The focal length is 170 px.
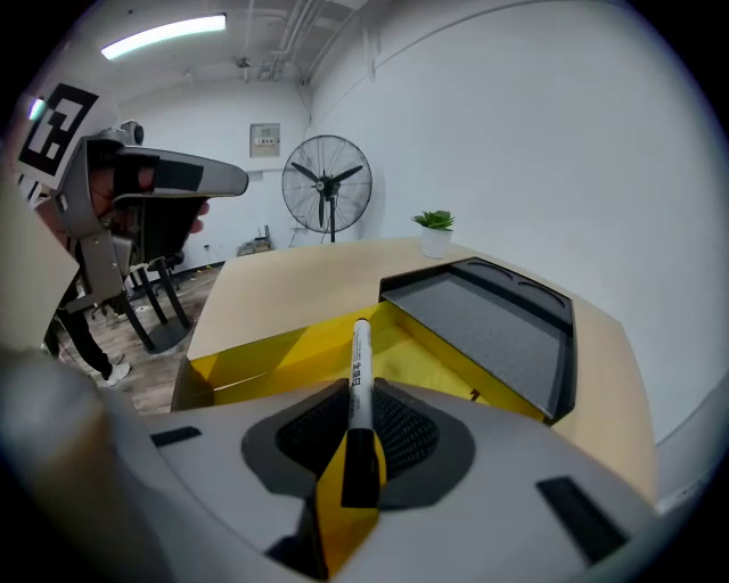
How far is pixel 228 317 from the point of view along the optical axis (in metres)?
0.237

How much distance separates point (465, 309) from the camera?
0.173m

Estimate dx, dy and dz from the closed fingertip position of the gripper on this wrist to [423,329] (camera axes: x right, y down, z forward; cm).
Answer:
(7.6, -1.1, 8.2)

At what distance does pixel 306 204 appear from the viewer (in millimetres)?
1269

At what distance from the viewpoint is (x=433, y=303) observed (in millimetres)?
183

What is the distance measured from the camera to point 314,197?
124.1 cm

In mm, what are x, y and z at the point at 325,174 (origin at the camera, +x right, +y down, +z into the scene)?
(-290, -903, 1143)

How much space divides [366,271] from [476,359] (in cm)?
32.9

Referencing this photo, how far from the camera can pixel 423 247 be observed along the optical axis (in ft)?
1.828

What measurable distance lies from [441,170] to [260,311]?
99.2cm

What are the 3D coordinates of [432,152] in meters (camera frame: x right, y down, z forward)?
(0.368, -0.754, 0.728)

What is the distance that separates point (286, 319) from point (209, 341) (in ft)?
0.389

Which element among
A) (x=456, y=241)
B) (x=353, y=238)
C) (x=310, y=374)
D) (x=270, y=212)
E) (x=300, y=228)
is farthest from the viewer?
(x=300, y=228)

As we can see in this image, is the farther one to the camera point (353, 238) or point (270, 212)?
point (270, 212)

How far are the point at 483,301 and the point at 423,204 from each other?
0.898 meters

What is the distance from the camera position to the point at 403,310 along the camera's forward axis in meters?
0.173

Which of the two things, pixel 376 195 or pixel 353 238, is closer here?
pixel 376 195

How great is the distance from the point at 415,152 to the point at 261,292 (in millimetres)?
1085

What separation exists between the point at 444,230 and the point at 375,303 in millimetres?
354

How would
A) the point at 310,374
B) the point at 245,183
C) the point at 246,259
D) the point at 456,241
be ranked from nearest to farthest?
the point at 245,183 < the point at 310,374 < the point at 246,259 < the point at 456,241

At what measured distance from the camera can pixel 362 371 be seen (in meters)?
0.116

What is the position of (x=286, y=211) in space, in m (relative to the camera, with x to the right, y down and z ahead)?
(-1.222, -1.304, 2.450)

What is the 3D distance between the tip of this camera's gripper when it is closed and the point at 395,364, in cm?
8.6

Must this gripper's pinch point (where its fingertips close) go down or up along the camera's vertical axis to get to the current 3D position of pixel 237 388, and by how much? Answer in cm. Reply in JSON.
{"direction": "down", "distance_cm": 4.6}

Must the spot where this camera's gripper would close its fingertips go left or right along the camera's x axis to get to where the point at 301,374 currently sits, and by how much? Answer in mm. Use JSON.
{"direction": "left", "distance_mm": 58}

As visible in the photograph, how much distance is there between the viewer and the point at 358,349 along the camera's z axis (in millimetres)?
130

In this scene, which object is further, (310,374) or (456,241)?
(456,241)
